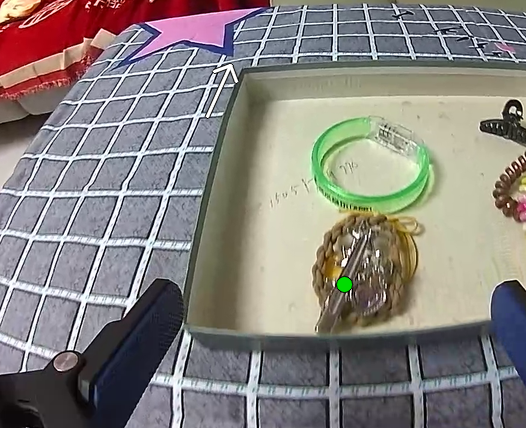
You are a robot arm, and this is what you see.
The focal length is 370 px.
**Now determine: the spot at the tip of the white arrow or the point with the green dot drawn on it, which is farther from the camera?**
spot at the tip of the white arrow

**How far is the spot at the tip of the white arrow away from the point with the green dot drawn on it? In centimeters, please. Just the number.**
26.3

